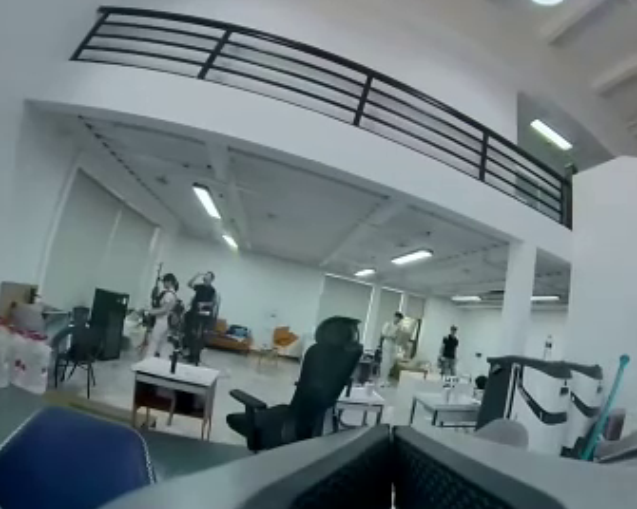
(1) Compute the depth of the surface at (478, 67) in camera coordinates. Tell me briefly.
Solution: It's about 3.24m away.
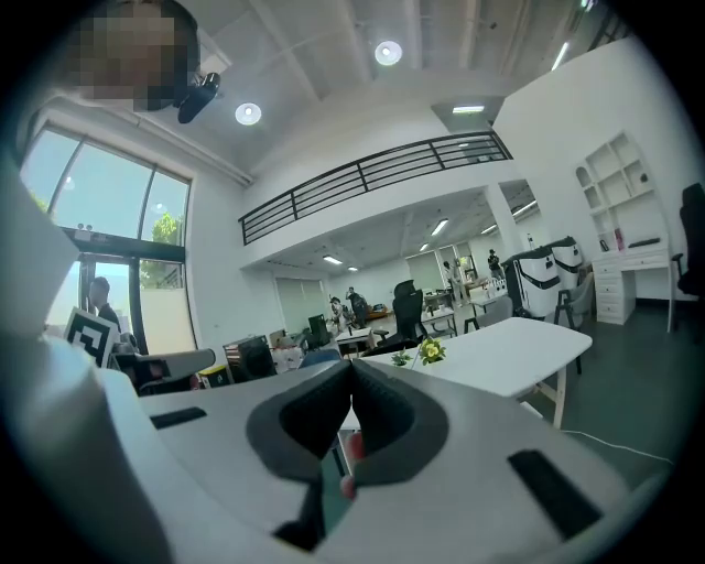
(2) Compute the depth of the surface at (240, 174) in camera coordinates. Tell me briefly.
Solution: It's about 3.25m away.
